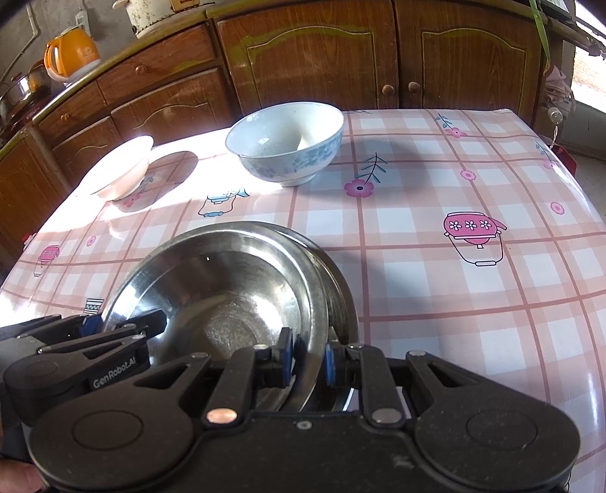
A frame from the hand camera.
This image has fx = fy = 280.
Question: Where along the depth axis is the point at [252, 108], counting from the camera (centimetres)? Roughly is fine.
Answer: It's about 58 centimetres away.

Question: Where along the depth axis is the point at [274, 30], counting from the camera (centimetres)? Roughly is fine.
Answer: It's about 43 centimetres away.

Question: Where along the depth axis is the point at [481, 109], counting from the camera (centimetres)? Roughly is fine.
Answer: It's about 49 centimetres away.

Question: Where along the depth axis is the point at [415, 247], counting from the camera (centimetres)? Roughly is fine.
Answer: It's about 23 centimetres away.

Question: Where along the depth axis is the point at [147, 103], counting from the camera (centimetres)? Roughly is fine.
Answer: It's about 57 centimetres away.

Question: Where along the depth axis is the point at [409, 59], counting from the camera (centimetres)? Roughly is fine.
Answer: It's about 44 centimetres away.

